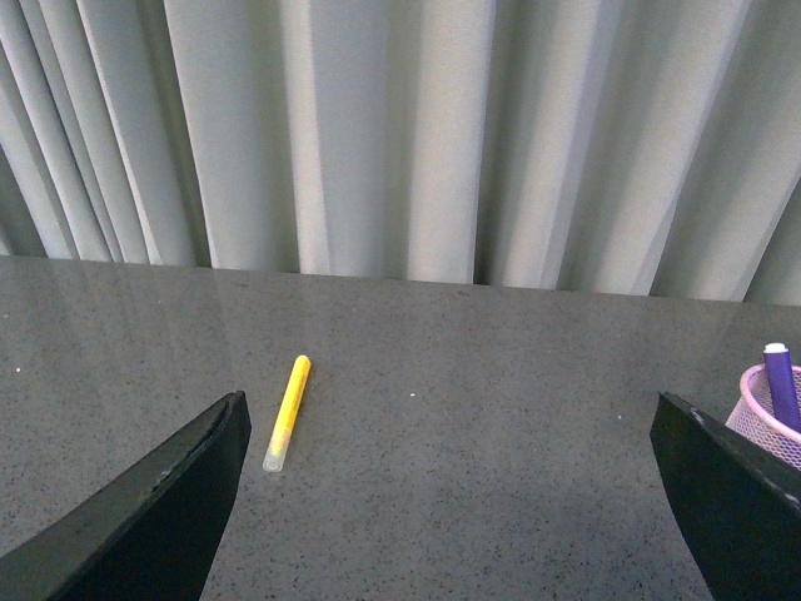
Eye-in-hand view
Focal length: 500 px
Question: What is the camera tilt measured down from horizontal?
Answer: ~30°

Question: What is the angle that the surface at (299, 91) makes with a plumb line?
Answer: ~5°

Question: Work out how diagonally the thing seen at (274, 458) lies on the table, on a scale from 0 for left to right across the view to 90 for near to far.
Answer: ~87°

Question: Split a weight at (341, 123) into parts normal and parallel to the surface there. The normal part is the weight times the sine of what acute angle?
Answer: ~3°

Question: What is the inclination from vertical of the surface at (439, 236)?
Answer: ~5°

